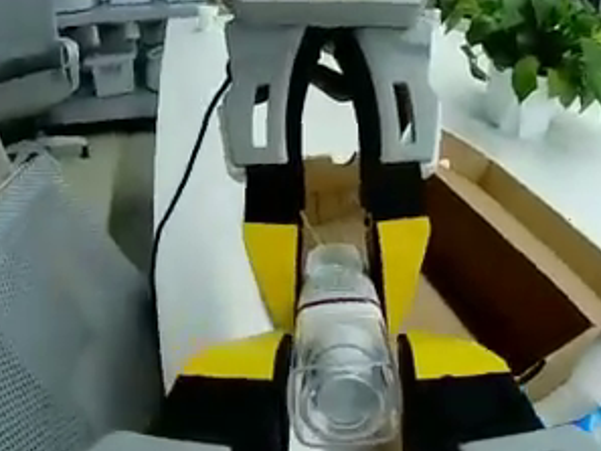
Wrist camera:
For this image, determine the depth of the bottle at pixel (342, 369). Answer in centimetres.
10.2
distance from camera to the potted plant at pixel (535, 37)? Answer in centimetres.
56.5
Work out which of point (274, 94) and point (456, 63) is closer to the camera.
point (274, 94)
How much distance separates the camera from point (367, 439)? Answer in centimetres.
10.1
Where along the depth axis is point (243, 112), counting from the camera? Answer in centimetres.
16.1
